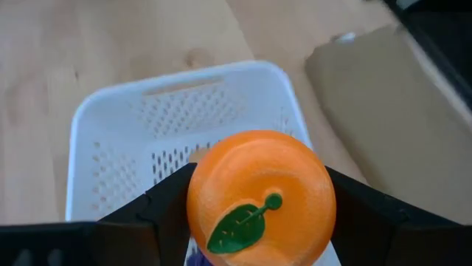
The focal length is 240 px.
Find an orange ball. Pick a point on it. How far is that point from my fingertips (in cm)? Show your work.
Where the fingertips would meet: at (260, 177), depth ≈ 11.0 cm
Orange ball: at (258, 165), depth ≈ 7.3 cm
Ahead = object depth - fingertip depth = 7.3 - 11.0 = -3.7 cm
Right of the fingertips ≈ -0.4 cm
Down from the fingertips ≈ -1.0 cm
Distance = sqrt(ahead^2 + right^2 + down^2) = sqrt((-3.7)^2 + (-0.4)^2 + (-1.0)^2) = 3.9 cm
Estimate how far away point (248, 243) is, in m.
0.071
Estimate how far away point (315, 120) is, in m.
0.245
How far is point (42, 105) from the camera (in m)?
0.259
